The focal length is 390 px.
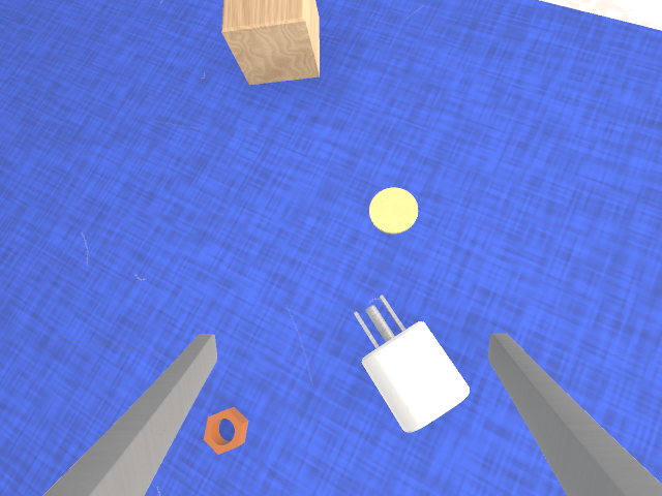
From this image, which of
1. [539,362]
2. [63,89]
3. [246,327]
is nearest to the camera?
[539,362]

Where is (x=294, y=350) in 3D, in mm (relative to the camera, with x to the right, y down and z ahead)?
(-17, 48, 184)

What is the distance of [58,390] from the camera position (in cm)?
19.6

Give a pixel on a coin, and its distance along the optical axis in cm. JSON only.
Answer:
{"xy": [393, 210], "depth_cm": 19.2}

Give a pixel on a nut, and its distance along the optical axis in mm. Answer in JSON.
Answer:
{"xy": [215, 434], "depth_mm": 176}

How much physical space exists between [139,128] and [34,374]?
0.143 metres

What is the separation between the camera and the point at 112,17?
0.256 m

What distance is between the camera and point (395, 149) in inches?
7.98

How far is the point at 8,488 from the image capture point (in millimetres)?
187

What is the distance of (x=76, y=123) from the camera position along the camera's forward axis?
23.8cm

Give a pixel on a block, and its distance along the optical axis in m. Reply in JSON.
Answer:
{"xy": [273, 38], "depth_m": 0.192}

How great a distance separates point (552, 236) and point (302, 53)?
5.97 inches

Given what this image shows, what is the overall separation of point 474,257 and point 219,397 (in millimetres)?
135

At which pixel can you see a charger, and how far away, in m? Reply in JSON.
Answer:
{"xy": [412, 372], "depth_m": 0.148}

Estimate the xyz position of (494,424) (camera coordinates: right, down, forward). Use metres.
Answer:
(0.068, 0.074, 0.164)

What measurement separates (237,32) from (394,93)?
0.085 m

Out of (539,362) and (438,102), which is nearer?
(539,362)

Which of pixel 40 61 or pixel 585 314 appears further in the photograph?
pixel 40 61

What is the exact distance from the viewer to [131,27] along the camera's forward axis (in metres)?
0.251

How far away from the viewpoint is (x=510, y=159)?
19.2 cm

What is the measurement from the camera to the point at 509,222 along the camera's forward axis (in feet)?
0.606
